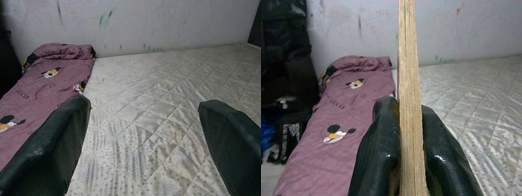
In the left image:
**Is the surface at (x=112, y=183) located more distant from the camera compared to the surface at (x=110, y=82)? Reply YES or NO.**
NO.

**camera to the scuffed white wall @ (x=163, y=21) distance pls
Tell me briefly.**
Around 1.255 m.

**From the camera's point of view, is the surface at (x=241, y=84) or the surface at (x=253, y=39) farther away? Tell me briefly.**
Probably the surface at (x=253, y=39).

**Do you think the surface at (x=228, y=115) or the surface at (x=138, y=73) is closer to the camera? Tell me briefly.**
Closer: the surface at (x=228, y=115)

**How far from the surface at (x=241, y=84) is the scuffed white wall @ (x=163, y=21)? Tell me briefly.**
Straight line: 0.721 m.

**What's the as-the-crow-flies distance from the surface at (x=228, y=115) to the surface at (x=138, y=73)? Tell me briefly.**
roughly 0.977 m

